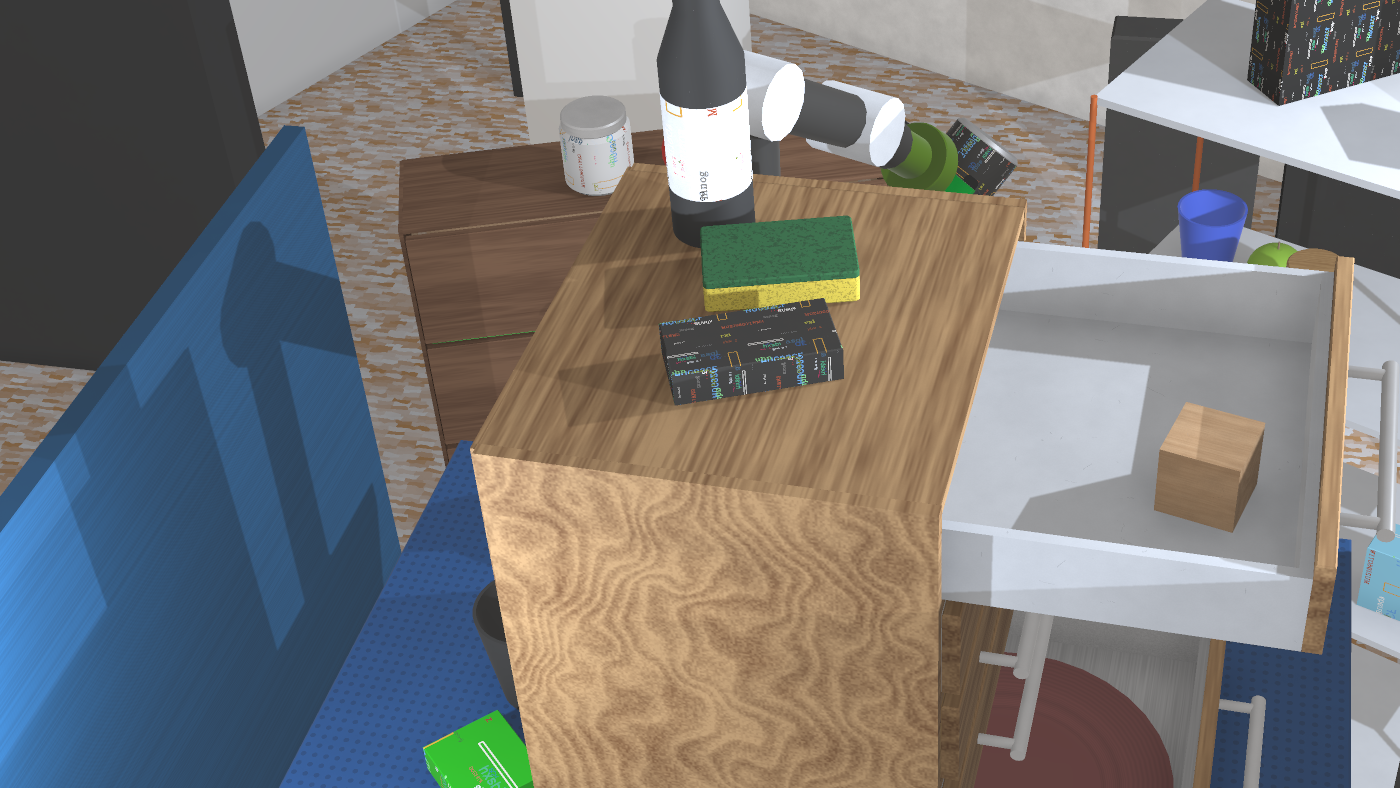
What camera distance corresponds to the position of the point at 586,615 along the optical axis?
1333 mm

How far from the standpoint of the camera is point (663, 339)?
4.275 feet

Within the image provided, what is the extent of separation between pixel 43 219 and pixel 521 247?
1.345m

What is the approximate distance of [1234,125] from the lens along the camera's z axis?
2208 mm

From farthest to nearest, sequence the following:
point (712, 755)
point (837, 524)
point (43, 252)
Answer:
point (43, 252) > point (712, 755) > point (837, 524)

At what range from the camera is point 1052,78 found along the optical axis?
403.9cm

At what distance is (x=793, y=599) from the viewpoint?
1268 mm

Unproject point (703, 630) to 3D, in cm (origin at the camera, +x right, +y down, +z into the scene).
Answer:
(0.2, 15.5, 131.0)

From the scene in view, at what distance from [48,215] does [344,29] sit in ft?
3.815

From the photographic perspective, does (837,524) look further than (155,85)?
No

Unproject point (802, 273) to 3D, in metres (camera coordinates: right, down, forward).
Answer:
(0.069, -0.081, 1.348)

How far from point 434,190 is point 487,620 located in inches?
36.49

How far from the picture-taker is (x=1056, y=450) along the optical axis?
4.438 ft

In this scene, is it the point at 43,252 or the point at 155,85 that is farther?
the point at 43,252

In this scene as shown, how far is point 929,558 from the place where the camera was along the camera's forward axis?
121.3cm

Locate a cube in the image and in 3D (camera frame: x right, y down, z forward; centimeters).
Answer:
(1208, 466), at (32.0, 4.6, 125.6)

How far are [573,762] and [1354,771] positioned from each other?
5.283 feet

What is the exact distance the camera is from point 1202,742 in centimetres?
149.4
